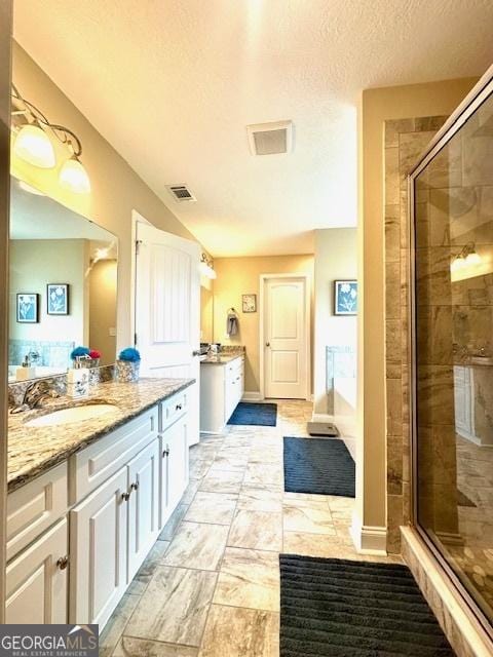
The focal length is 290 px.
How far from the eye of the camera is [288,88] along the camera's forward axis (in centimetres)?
155

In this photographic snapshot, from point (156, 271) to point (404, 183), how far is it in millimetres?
1912

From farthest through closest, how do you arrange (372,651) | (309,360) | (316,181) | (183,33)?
(309,360)
(316,181)
(183,33)
(372,651)

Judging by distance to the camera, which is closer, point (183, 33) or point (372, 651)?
point (372, 651)

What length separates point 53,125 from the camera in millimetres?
1394

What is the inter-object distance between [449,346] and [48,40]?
240cm

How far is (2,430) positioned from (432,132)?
7.00 ft

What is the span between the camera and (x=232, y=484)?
89.8 inches

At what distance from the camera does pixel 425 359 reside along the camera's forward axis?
155cm

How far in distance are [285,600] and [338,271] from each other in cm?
329

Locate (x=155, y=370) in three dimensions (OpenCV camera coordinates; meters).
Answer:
(-0.78, 0.36, 2.50)

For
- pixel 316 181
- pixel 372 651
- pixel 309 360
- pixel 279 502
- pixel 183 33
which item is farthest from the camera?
pixel 309 360

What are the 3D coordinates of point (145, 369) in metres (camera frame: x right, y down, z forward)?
(-0.83, 0.33, 2.40)

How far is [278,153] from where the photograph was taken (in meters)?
2.11

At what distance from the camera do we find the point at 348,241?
3721 millimetres

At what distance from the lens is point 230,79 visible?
4.91ft

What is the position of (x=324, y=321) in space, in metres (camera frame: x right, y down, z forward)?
(1.00, -0.09, 3.77)

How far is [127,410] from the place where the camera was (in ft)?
4.24

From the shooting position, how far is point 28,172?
1357 millimetres

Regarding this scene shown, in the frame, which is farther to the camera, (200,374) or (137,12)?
(200,374)

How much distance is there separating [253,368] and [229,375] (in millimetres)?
1428

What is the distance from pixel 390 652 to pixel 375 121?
2.37 metres

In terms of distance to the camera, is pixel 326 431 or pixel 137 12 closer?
pixel 137 12
